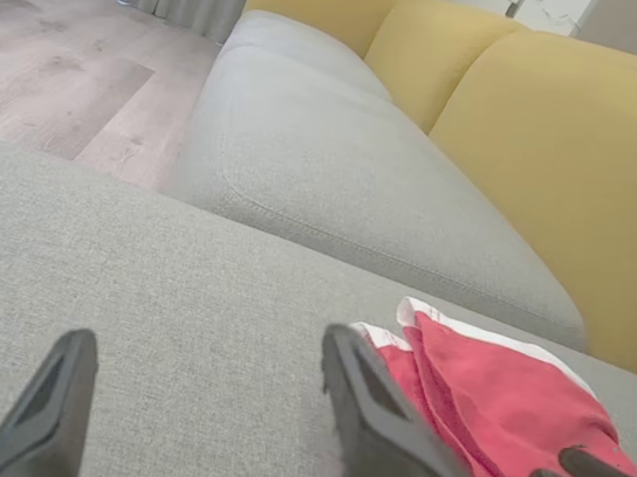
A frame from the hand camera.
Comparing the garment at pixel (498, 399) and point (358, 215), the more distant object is point (358, 215).
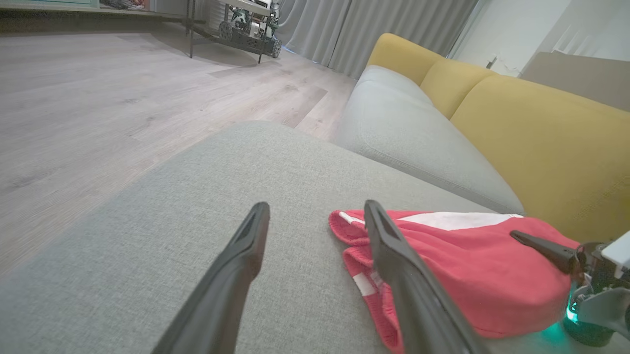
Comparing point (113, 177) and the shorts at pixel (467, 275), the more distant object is point (113, 177).
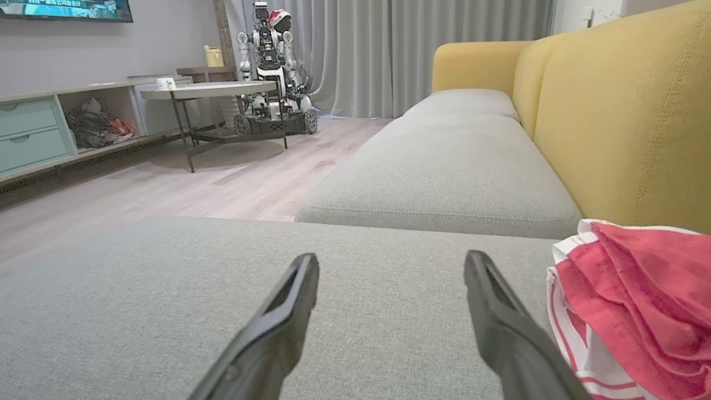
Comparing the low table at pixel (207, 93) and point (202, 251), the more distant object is the low table at pixel (207, 93).
